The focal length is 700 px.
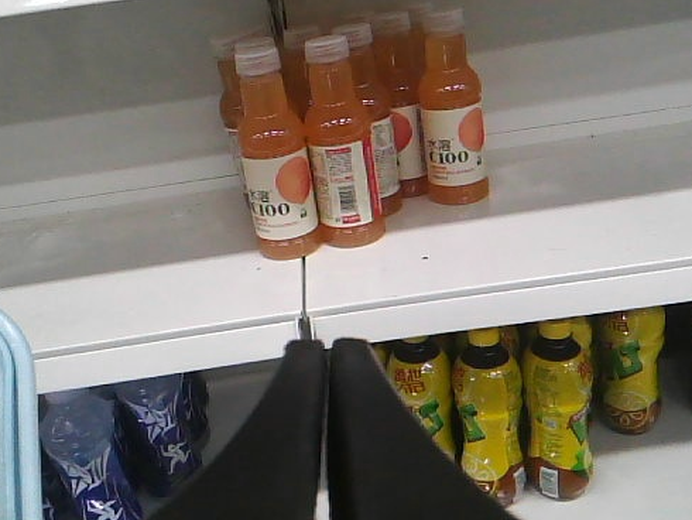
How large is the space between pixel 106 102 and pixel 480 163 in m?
0.449

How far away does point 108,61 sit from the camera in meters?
0.806

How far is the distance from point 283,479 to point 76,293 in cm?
64.3

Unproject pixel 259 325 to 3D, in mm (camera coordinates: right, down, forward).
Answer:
(-72, 54, 579)

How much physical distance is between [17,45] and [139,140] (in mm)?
171

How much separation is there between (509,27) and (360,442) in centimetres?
81.6

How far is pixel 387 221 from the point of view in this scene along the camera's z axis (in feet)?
2.366

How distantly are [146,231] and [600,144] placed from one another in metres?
0.542

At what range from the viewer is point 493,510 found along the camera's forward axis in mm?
72

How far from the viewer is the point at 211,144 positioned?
0.857 meters

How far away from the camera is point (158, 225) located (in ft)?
2.611

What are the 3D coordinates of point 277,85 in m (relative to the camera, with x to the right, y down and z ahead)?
(-0.062, -0.156, 0.617)

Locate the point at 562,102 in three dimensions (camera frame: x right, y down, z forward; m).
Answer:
(0.266, -0.194, 0.860)

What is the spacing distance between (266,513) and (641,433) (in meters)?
0.841

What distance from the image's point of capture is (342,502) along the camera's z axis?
0.278 ft

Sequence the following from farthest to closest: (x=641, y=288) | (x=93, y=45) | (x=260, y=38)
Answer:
(x=93, y=45) → (x=260, y=38) → (x=641, y=288)

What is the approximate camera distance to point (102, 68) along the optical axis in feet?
2.656

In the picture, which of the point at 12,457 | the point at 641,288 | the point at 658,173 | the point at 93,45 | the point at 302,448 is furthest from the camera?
the point at 93,45

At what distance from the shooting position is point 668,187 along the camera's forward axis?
0.705 meters

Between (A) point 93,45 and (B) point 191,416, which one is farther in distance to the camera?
(B) point 191,416

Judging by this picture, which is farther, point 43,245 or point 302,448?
point 43,245

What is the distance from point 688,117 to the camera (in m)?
0.867

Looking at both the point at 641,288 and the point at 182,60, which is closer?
the point at 641,288
